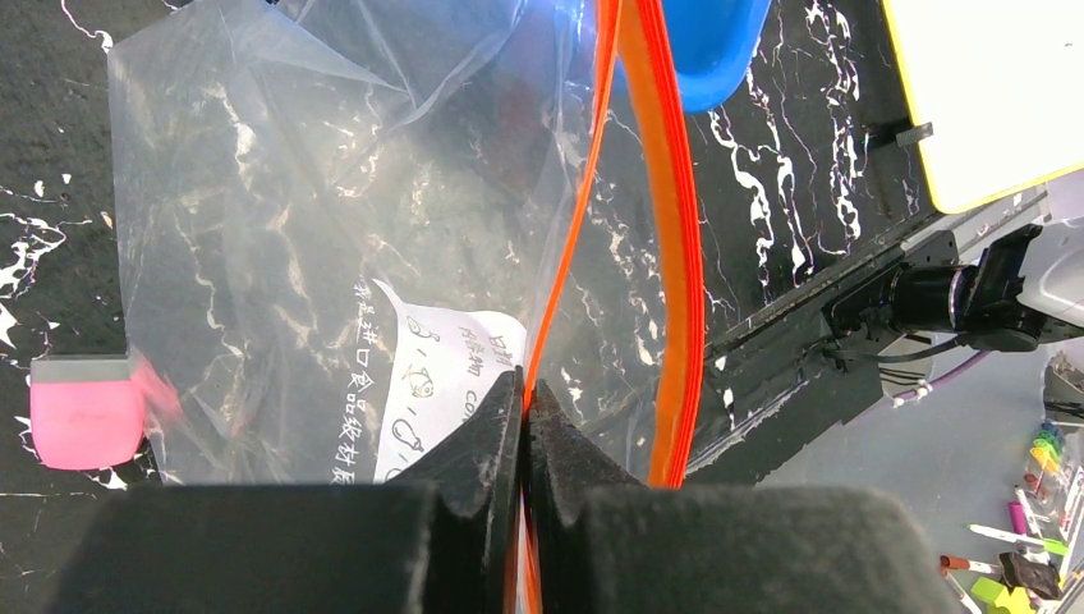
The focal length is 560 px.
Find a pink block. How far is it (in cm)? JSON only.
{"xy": [85, 412], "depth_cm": 25.2}
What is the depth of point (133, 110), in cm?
27.2
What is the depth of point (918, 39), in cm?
47.1
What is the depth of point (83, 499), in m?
0.270
